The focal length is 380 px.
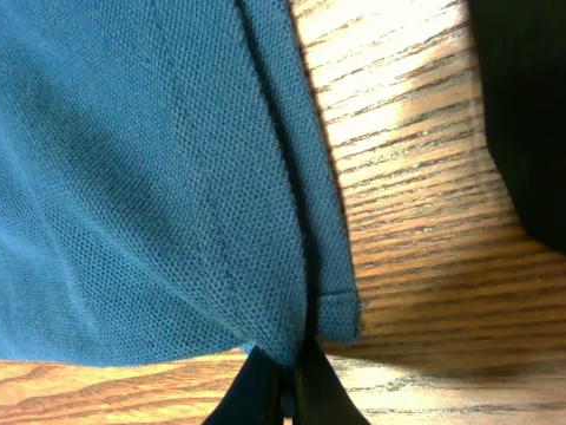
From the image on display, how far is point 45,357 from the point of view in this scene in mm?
141

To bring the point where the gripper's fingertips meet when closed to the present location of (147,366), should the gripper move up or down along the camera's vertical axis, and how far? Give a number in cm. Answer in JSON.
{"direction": "down", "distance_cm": 1.8}

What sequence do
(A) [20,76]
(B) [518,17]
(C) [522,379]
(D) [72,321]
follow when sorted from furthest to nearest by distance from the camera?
(D) [72,321] → (A) [20,76] → (C) [522,379] → (B) [518,17]

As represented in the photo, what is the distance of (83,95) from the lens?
100 millimetres

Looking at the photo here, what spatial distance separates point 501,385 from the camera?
8.4 cm

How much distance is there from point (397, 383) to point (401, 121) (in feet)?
0.207

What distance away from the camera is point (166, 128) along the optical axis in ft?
0.298

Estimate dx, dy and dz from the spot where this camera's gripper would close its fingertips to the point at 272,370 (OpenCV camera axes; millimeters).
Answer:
(-3, -5, -24)

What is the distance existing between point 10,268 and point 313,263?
0.118 meters

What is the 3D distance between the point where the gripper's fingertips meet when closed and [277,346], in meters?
0.014

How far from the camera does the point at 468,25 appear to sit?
67mm

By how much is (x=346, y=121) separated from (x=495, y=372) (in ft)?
0.211

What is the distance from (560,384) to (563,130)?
5.3 centimetres

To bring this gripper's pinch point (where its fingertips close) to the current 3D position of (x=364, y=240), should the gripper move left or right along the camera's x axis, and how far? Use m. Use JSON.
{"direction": "right", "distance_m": 0.018}

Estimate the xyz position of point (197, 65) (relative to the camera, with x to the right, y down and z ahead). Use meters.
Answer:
(-0.019, -0.032, 0.084)

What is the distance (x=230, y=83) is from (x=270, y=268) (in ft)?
0.139

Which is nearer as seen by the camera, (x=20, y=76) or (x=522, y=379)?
(x=522, y=379)

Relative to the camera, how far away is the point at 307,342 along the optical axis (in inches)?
3.27

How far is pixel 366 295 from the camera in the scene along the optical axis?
0.091 metres

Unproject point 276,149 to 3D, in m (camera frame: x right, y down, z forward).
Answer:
(-0.001, -0.014, 0.085)

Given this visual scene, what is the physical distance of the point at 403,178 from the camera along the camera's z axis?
0.080 metres

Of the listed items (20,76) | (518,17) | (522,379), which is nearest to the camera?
(518,17)

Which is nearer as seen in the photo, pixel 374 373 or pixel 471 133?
pixel 471 133

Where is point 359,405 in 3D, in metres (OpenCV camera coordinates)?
(0.020, 0.051, 0.101)

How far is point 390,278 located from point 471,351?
2.4 centimetres

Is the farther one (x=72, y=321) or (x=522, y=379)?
(x=72, y=321)

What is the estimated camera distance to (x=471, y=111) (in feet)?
0.234
